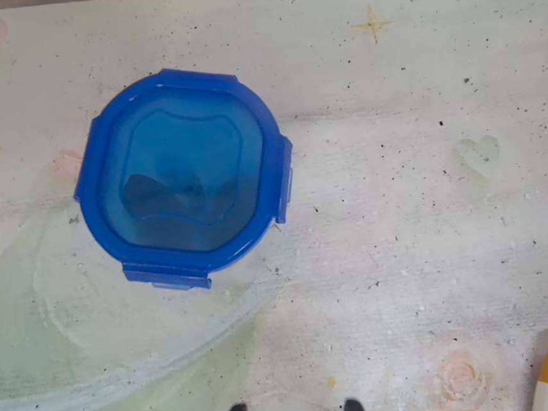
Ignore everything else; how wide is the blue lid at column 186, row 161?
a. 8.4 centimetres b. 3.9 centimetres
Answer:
a
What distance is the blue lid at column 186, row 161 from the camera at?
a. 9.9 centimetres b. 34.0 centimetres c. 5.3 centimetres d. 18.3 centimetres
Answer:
d
